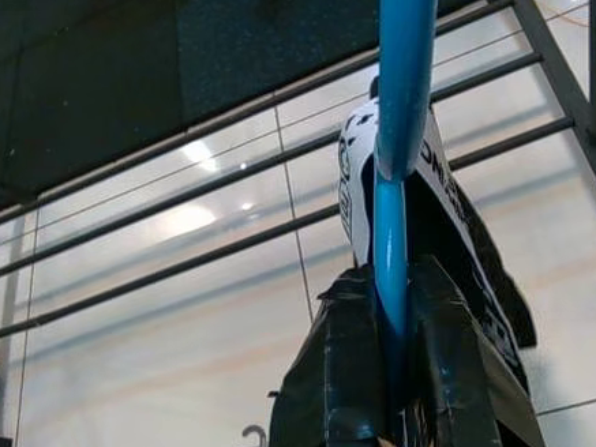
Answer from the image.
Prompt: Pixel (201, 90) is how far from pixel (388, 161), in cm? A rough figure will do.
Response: 104 cm.

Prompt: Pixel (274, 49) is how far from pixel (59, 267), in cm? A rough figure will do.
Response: 58 cm.

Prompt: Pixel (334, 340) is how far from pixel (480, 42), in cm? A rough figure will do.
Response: 91 cm.

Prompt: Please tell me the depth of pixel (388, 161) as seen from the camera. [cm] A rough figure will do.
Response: 9 cm.

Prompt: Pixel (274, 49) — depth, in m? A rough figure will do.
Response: 1.04 m.

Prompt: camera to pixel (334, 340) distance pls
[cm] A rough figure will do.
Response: 7 cm.

